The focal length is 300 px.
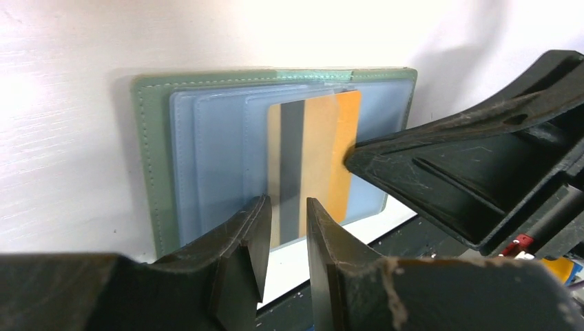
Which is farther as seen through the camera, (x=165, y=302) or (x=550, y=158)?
(x=550, y=158)

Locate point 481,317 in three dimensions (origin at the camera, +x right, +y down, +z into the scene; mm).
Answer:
(18, 15, 29)

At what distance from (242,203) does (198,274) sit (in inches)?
3.83

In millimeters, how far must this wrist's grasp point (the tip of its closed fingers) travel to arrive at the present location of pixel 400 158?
65

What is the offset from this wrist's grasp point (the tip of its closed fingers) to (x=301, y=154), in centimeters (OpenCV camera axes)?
(0.8, -2.4, 0.3)

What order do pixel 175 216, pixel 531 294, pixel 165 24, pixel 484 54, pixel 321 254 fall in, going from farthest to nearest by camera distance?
pixel 484 54 → pixel 175 216 → pixel 165 24 → pixel 321 254 → pixel 531 294

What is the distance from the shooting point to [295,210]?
168 millimetres

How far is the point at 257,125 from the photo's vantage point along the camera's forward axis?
0.430 ft

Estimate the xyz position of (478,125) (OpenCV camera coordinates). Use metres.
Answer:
(0.088, -0.021, 0.143)

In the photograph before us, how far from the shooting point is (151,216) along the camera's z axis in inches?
5.01

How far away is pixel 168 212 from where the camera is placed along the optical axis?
0.424ft

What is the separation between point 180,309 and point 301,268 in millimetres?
173

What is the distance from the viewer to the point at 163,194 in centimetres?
12.5

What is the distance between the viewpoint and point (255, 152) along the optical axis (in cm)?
13.6

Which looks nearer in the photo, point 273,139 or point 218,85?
point 218,85

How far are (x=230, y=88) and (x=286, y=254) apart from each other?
11.7cm

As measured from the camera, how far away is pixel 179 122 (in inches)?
4.42

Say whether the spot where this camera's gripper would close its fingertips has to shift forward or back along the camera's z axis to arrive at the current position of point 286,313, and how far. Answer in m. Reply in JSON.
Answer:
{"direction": "forward", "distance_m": 0.078}

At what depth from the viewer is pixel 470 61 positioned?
0.704 ft

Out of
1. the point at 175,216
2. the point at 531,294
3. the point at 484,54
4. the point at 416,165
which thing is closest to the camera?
the point at 531,294

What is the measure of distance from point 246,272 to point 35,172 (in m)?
0.079

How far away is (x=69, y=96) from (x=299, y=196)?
0.109 meters

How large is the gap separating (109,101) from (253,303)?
0.275 feet

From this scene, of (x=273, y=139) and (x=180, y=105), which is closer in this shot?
(x=180, y=105)

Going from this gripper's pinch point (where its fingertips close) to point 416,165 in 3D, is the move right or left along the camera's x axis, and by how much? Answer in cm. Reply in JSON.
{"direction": "right", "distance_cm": 6.9}

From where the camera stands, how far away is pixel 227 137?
0.125 meters

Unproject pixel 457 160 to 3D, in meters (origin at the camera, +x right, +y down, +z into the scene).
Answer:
(0.082, -0.004, 0.151)
